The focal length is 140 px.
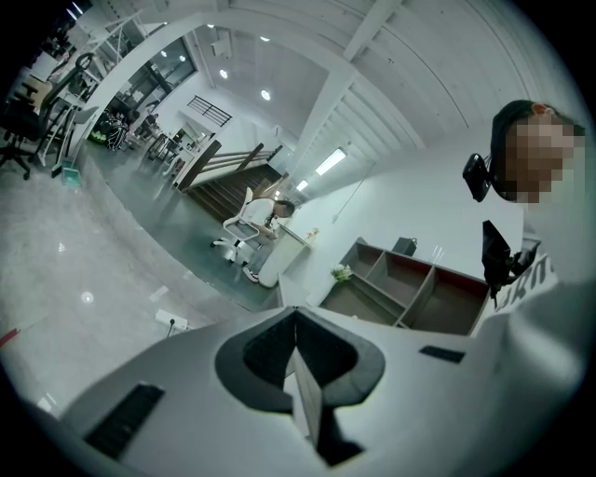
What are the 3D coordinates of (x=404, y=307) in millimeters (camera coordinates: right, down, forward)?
(440, 283, 452)

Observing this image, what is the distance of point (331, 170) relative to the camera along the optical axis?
9.942 feet

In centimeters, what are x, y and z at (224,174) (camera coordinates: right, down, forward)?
(-195.2, -174.9, 341.9)

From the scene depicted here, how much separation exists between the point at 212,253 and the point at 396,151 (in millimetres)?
2737

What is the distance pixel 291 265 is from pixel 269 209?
1.050m

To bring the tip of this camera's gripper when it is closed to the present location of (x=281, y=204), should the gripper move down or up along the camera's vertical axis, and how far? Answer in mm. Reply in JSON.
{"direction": "up", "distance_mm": 453}

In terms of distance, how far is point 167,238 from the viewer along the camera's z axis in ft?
3.230

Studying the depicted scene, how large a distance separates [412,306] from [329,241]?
1321mm

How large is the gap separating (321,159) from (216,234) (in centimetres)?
267.9

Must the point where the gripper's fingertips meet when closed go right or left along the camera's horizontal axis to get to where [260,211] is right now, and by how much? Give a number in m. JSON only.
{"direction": "left", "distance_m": 0.398}

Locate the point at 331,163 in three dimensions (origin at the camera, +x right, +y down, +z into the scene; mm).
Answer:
(642, -1346, 2305)

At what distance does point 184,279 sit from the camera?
913mm

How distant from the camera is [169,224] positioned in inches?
46.61

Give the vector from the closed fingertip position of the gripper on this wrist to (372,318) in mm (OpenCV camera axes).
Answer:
(415, 393, 557)

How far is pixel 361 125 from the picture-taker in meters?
1.565

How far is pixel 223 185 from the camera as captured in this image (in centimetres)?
318.6

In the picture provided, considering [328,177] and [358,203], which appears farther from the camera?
[328,177]

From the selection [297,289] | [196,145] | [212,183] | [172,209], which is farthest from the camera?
[212,183]

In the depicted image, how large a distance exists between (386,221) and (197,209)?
2919 millimetres

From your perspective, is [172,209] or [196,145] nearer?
[172,209]

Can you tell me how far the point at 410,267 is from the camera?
0.613 metres

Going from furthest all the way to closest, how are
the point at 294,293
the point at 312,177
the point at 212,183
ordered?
the point at 312,177 → the point at 212,183 → the point at 294,293

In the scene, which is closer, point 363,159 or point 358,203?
point 358,203

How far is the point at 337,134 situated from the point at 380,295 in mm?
2489

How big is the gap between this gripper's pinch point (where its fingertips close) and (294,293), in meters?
0.784

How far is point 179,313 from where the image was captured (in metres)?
0.795

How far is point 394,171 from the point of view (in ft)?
4.503
